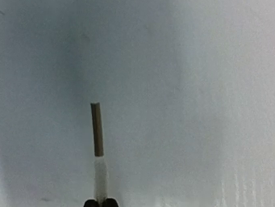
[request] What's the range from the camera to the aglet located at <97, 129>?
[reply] roughly 133 millimeters
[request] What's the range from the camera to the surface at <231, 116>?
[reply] roughly 133 millimeters
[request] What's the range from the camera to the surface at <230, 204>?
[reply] roughly 140 millimeters
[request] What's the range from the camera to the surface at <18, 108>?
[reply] roughly 131 millimeters
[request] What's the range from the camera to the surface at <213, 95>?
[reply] roughly 132 millimeters
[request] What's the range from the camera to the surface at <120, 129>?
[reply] roughly 133 millimeters
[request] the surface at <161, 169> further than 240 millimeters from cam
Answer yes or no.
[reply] no
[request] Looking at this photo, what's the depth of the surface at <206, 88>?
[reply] roughly 131 millimeters
